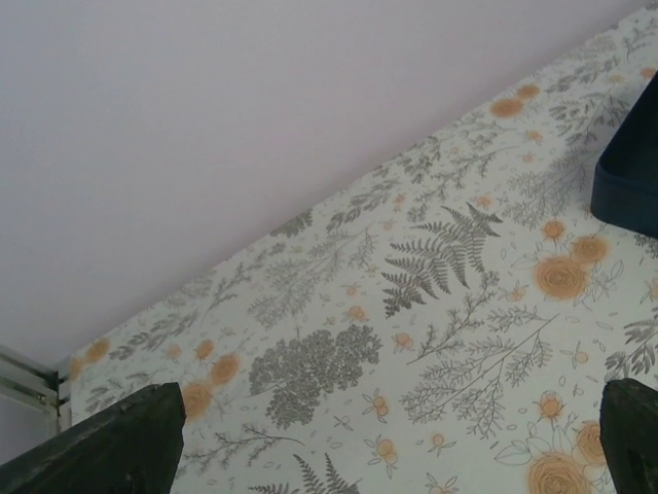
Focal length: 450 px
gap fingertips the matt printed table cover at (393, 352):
31 cm
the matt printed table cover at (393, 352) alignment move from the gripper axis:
1 cm right, 18 cm down
